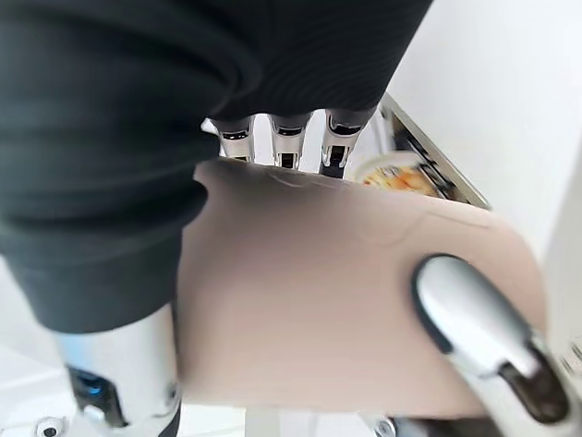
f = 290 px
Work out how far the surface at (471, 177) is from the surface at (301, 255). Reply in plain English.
Measured point to point, the surface at (471, 177) and the surface at (301, 255) are 35.8 cm apart.
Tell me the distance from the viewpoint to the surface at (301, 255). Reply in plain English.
The scene depth at the surface at (301, 255) is 9.5 cm.
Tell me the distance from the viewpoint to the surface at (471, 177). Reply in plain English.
From the viewpoint of this photo, the surface at (471, 177) is 37.2 cm away.
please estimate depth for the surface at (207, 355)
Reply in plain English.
The picture puts the surface at (207, 355) at a depth of 8.6 cm.
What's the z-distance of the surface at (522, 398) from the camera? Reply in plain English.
Looking through the camera, the surface at (522, 398) is about 8.5 cm away.
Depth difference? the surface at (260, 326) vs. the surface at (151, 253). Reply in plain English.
The depth gap between the surface at (151, 253) and the farther surface at (260, 326) is 2.8 cm.
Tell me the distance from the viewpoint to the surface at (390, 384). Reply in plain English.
Looking through the camera, the surface at (390, 384) is about 9.5 cm away.
